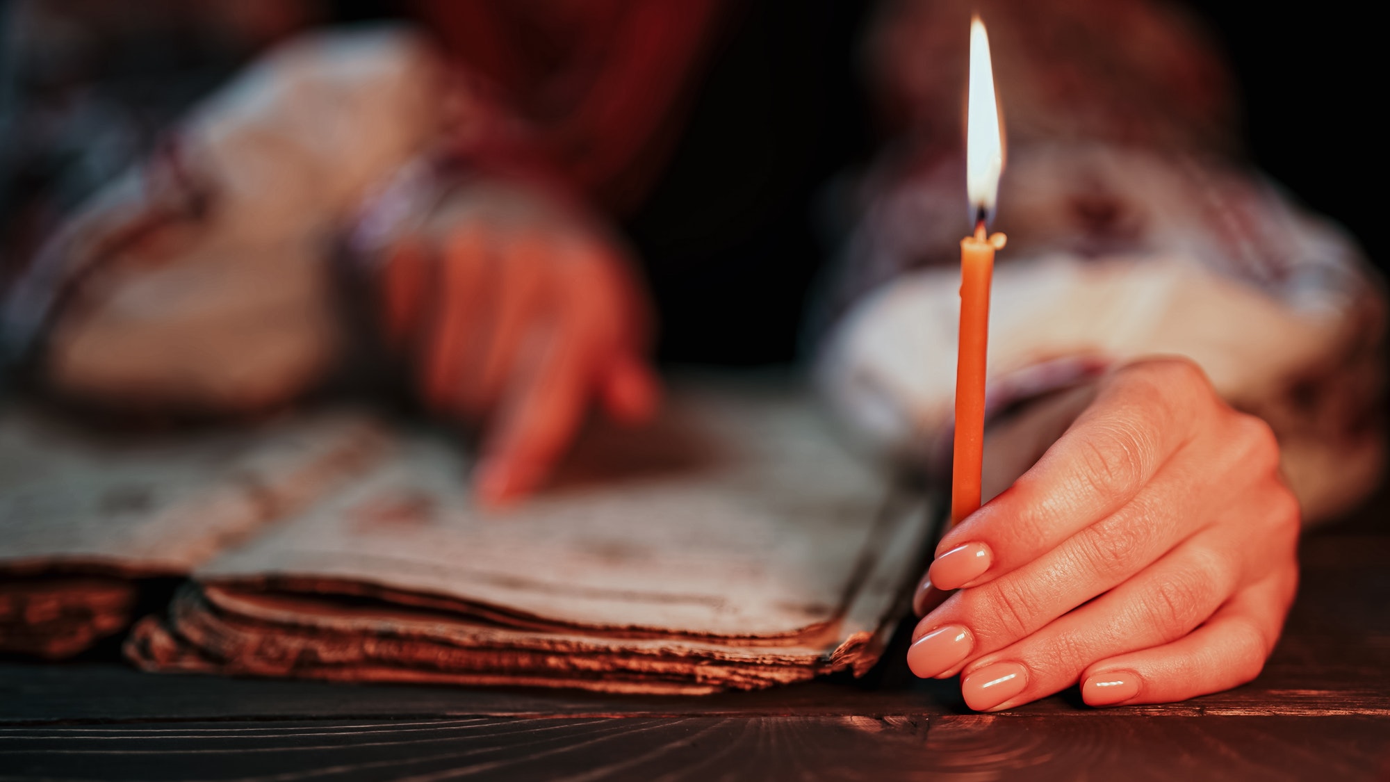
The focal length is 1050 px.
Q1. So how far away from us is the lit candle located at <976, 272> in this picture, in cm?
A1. ~20.7 centimetres

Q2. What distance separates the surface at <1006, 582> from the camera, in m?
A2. ~0.226 metres

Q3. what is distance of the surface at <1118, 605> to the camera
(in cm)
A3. ~23.2 centimetres

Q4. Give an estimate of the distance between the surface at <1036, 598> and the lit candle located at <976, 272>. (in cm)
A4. ~7.3 centimetres

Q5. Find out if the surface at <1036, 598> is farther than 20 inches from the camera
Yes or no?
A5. no

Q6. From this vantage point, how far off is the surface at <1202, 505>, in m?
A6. ~0.241 metres

